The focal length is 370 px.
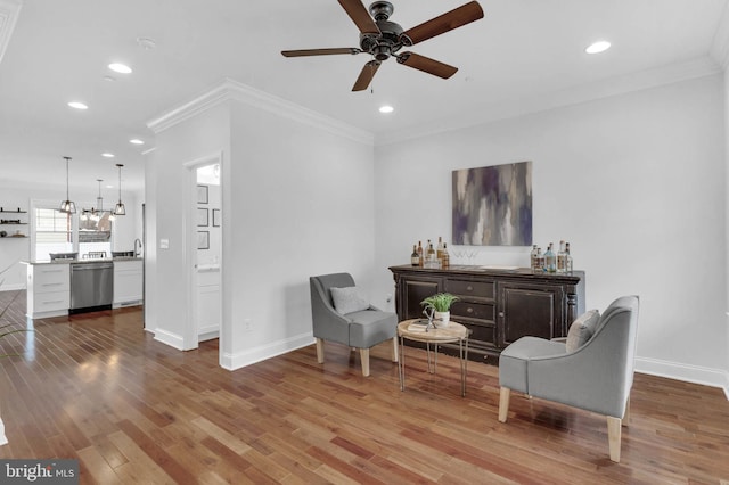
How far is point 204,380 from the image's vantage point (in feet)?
11.4

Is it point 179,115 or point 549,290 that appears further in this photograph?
point 179,115

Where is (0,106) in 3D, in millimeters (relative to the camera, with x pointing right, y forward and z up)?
(-4061, 4137, 1519)

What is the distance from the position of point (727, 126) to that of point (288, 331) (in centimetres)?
458

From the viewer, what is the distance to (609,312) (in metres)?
2.26

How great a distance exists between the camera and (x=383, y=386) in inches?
130

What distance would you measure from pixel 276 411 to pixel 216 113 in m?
3.00

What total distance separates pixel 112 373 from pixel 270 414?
6.47 feet

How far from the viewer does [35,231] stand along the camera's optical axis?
9789 millimetres

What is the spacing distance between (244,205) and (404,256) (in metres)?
2.37

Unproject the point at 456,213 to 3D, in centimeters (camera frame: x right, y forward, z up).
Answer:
(117, 471, 37)

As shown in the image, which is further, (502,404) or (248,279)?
(248,279)

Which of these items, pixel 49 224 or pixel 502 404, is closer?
pixel 502 404

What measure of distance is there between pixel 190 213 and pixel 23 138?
3.37m

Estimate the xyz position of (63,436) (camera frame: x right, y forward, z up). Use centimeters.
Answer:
(-202, 249, -130)

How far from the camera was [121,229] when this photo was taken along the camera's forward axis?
1132 centimetres

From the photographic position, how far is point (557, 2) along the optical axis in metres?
2.44

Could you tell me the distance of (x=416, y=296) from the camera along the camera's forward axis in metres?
4.40

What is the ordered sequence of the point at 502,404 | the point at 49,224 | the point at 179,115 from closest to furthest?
the point at 502,404 → the point at 179,115 → the point at 49,224

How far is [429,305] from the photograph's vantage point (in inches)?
143

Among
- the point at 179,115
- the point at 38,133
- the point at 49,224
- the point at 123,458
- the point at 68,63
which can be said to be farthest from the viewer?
the point at 49,224

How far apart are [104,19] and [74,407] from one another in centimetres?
291

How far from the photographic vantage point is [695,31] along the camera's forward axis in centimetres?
279
